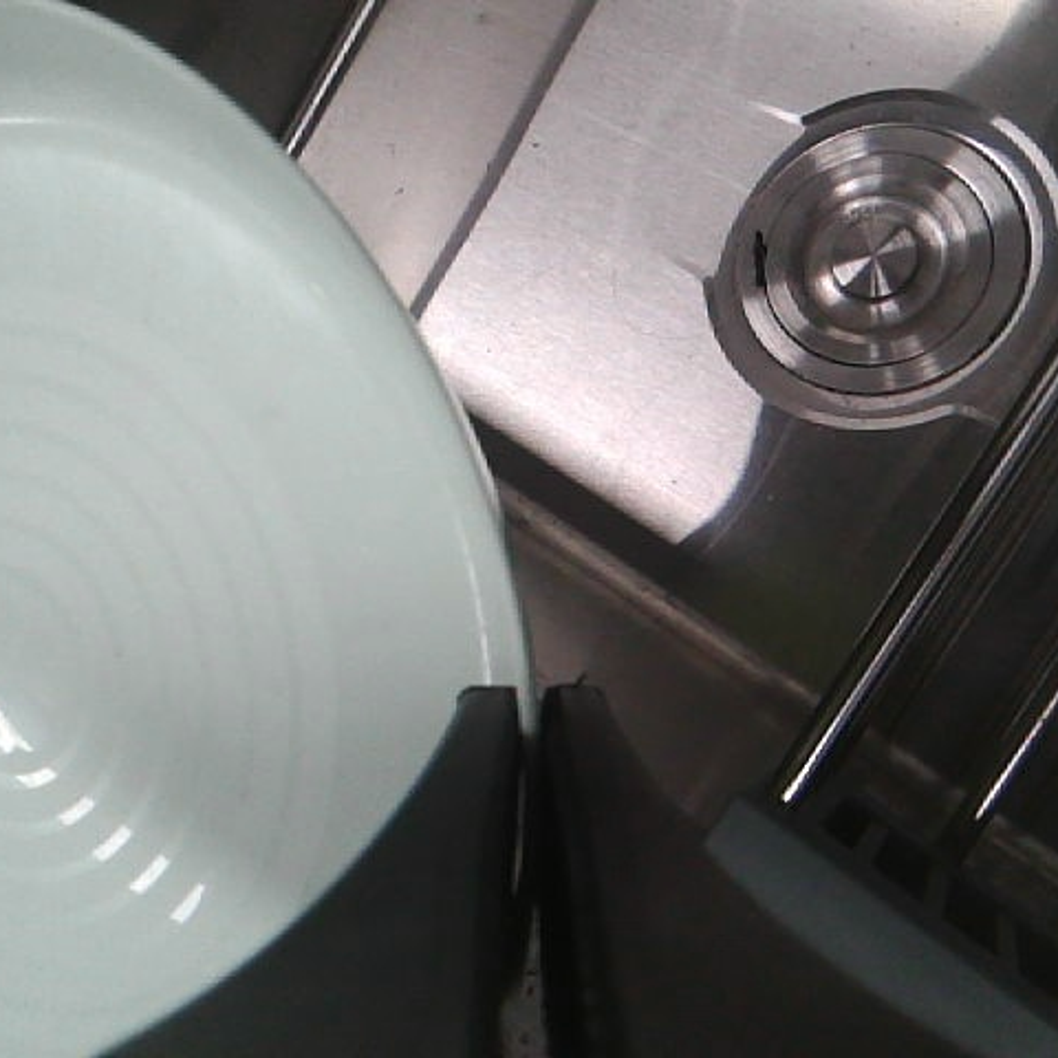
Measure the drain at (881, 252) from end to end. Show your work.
Physical span: about 12.7 cm
Edge pixels: (816, 417), (933, 124)
Span in pixels = sqrt((933 - 816)^2 + (417 - 124)^2) = 315 px
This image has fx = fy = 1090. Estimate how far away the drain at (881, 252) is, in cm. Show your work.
Distance = focal length * physical span / span in pixels = 1090 * 12.7 / 315 = 43.9 cm
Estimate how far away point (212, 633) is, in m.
0.139
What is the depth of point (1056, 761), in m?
0.402
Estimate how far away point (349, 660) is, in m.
0.133
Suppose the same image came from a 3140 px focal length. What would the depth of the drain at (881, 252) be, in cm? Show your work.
Distance = focal length * physical span / span in pixels = 3140 * 12.7 / 315 = 126.6 cm
